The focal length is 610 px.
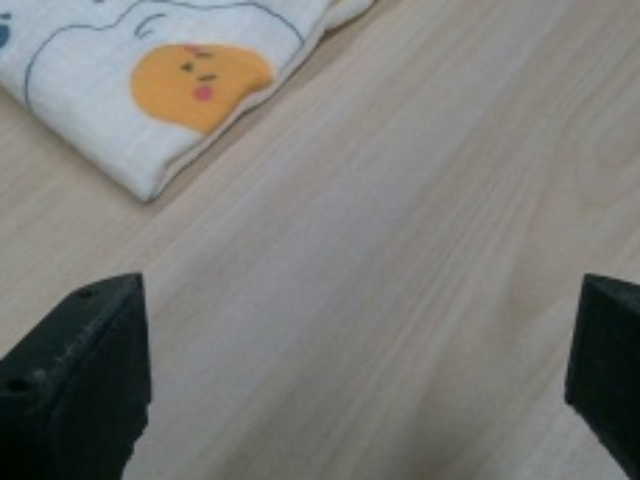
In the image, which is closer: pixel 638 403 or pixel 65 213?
pixel 638 403

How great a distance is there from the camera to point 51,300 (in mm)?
142

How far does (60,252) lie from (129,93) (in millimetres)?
46

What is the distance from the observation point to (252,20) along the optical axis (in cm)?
17.6

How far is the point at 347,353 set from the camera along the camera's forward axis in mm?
134

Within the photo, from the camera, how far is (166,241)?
0.150m

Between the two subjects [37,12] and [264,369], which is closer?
[264,369]

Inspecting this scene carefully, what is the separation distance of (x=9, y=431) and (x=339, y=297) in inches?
3.42

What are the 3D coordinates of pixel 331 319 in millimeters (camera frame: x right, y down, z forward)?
(3, 18, 138)

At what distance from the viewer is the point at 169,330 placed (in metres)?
0.138

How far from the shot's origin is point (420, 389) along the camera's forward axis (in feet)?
0.426

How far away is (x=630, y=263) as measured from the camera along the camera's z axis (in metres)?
0.144

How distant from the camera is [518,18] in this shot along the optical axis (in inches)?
7.37

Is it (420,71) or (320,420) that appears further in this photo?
(420,71)

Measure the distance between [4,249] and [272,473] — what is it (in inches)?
3.46

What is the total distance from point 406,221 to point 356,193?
0.59 inches

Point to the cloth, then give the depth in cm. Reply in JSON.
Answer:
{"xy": [135, 51], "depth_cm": 16.9}

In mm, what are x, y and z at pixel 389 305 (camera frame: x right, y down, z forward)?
(16, 15, 140)
